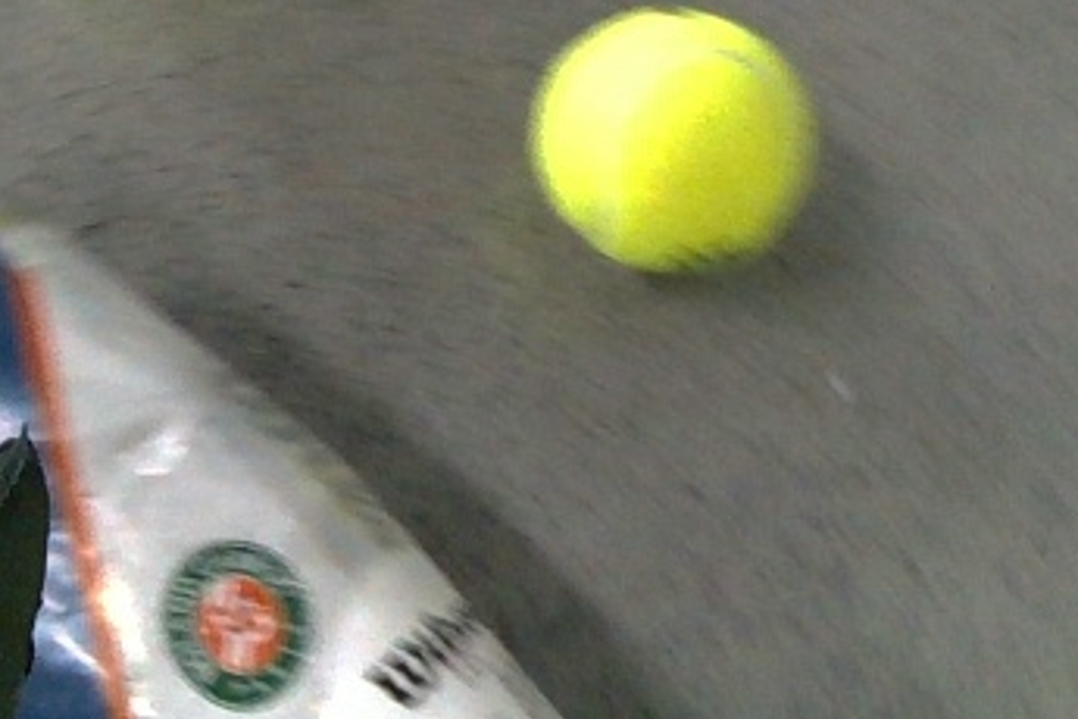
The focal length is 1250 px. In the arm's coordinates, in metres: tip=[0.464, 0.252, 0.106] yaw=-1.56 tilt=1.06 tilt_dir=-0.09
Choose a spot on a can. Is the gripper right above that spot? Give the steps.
Can: at (232, 664)
Spot straight below the gripper: (352, 716)
Error right in the image ≈ -0.020 m
Error up in the image ≈ 0.007 m
Image right, in the arm's axes = (cos(yaw), sin(yaw)) = (cos(-1.56), sin(-1.56)) = (0.011, -1.000)
Image up, in the arm's axes = (-sin(yaw), cos(yaw)) = (1.000, 0.011)
Move = error right × image right + error up × image up = -0.020 × (0.011, -1.000) + 0.007 × (1.000, 0.011) = (0.007, 0.020) m
New position = tip + move = (0.464, 0.252) + (0.007, 0.020) = (0.471, 0.272) m
Length of the move = √(0.007² + 0.020²) = 0.021 m
Lined up (within 0.02 m)? 0.021 ≥ 0.02, so no
